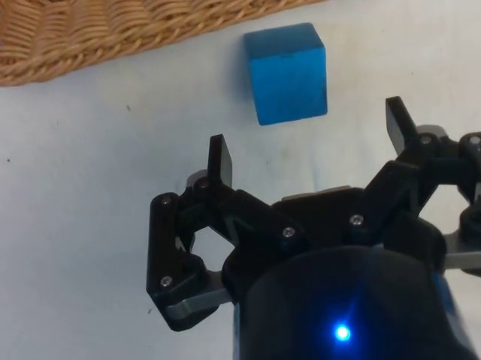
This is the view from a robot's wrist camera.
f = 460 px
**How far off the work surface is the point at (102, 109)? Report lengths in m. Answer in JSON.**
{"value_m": 0.000}

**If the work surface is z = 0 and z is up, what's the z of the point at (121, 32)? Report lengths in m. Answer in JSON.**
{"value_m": 0.059}

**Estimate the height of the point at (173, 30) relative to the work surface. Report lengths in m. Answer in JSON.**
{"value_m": 0.063}

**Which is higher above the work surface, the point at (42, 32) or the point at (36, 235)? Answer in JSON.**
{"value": "point at (42, 32)"}

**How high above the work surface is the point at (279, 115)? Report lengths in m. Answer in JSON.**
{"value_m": 0.050}

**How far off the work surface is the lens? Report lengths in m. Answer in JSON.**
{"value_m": 0.325}

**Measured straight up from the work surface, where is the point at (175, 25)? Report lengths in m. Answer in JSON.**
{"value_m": 0.064}

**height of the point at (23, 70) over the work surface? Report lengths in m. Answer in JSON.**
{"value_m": 0.066}

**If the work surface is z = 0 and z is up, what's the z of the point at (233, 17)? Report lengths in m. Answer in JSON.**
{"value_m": 0.064}

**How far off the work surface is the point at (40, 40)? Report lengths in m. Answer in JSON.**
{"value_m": 0.047}

